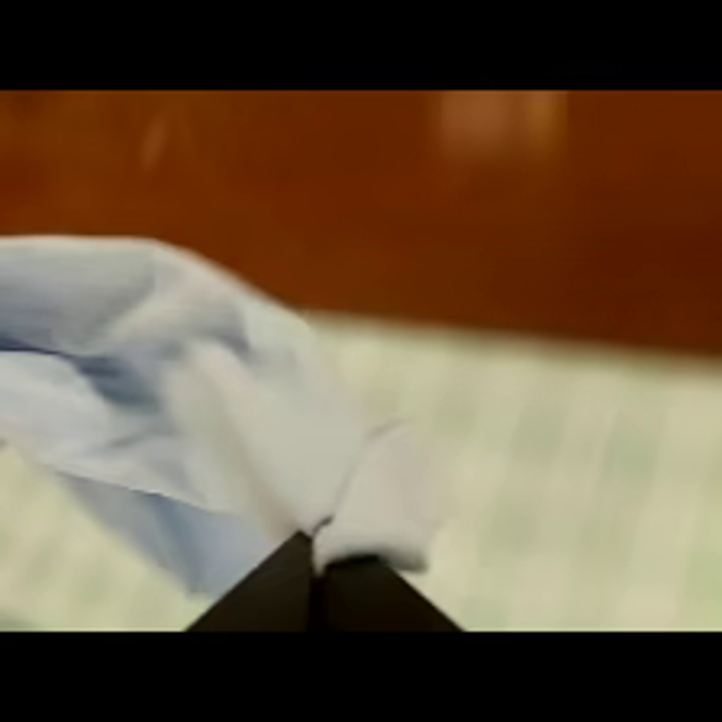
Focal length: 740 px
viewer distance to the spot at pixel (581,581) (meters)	0.587
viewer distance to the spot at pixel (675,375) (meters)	0.619
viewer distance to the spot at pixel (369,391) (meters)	0.727
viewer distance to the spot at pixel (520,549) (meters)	0.614
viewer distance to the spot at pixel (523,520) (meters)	0.622
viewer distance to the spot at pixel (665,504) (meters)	0.584
